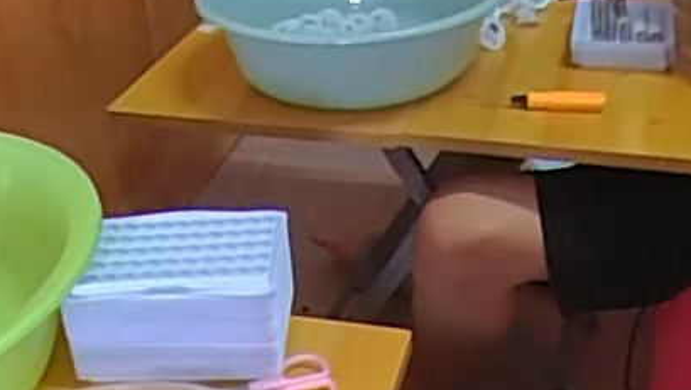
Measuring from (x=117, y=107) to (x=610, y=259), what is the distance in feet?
1.56

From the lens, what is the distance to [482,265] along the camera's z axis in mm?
920

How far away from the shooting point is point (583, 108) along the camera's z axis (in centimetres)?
91.0

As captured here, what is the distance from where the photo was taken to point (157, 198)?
5.598 feet

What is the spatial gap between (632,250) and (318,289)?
67.1 centimetres

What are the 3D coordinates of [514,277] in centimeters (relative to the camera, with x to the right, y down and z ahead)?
(15.9, 7.8, 94.1)

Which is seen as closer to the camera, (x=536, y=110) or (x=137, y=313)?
(x=137, y=313)

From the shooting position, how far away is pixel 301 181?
5.823 feet

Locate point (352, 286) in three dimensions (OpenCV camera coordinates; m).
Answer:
(0.010, 0.138, 1.503)

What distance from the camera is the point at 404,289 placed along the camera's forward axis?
1338mm

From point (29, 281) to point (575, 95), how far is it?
50.4 cm

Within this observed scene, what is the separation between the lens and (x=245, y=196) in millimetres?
1814

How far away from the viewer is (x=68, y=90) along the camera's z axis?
1422 mm

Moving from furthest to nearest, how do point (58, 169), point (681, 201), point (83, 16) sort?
point (83, 16)
point (681, 201)
point (58, 169)

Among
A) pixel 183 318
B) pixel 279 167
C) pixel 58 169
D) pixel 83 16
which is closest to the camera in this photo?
pixel 183 318

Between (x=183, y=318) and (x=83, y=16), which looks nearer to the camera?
(x=183, y=318)

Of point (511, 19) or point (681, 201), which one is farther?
point (511, 19)

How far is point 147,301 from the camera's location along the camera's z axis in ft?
1.89

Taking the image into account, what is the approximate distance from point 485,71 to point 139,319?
59.8cm

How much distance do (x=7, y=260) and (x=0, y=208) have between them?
0.04 m

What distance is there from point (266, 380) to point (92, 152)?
3.406 ft

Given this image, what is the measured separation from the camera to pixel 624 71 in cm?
94.5

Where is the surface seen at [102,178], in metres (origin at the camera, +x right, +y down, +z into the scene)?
(-0.397, -0.028, 1.599)
